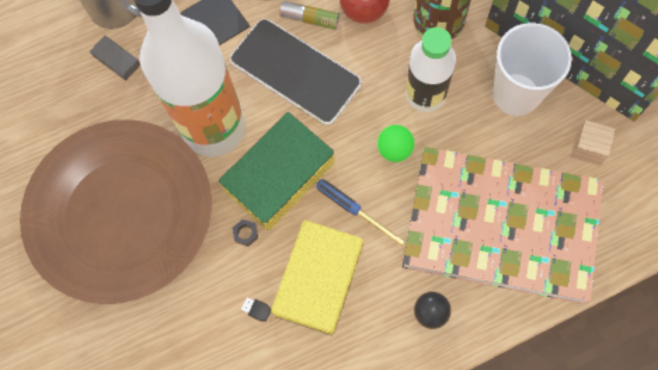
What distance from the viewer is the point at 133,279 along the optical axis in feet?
2.816

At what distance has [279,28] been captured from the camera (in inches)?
37.35

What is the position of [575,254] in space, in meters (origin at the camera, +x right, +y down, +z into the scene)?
(0.267, 0.075, 0.839)

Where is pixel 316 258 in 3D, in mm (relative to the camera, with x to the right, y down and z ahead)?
(-13, 79, 839)

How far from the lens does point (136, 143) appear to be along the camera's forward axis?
0.906 meters

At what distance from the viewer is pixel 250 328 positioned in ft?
2.787

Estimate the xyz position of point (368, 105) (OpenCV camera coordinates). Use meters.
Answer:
(0.047, -0.094, 0.923)

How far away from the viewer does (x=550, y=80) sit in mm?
873

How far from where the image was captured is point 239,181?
2.821ft

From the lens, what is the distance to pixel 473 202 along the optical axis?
0.860 m

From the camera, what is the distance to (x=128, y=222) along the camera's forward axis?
2.907ft

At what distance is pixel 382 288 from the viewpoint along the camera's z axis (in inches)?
33.77
